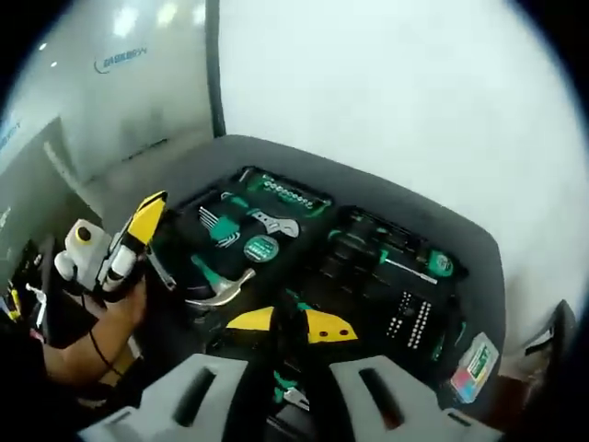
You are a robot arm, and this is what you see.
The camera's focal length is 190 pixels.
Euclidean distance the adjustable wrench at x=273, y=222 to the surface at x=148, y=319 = 27.1 cm
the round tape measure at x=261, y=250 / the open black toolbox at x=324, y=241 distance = 10.3 cm
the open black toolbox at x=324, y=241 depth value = 31.8 cm
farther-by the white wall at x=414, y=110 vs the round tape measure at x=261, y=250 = 8.4 cm
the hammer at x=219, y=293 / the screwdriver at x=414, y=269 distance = 30.1 cm
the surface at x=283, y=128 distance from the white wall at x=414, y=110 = 47.3 cm
